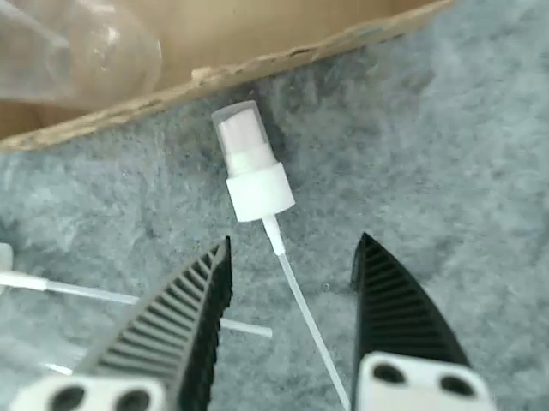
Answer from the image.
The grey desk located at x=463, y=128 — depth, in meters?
Approx. 0.150m.
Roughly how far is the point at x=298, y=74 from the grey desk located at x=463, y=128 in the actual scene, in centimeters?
Approx. 6.7cm.
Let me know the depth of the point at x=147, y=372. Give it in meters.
Approx. 0.080m.
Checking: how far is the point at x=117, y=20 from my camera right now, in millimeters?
Approx. 140mm.
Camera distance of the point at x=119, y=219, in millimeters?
Approx. 153mm.
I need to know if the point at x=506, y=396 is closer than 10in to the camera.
Yes.
